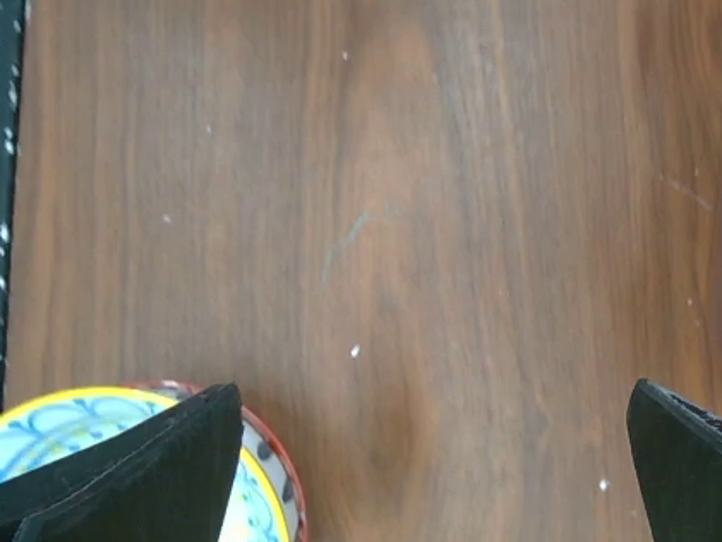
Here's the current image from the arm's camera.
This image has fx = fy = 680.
Straight-line distance, the surface at <513, 529> to the surface at <218, 292>: 18.3 cm.
The z-distance from the camera to the surface at <715, 52> is 35.9 cm.
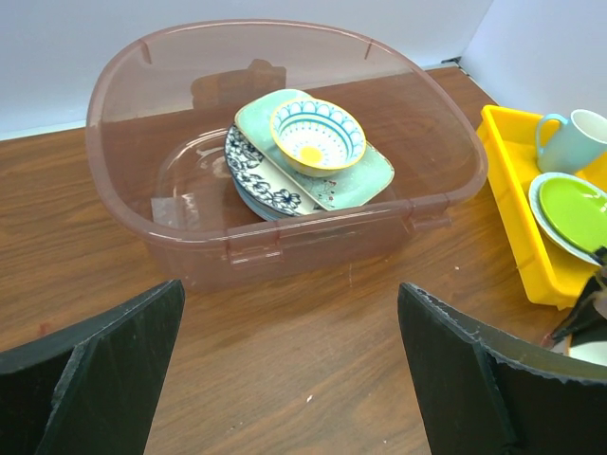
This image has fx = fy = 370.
Straight-line distance, the surface at <370, 323> to the surface at <356, 193>: 16.6 cm.
The z-distance from the camera to the surface at <552, 19> is 70.7 cm.
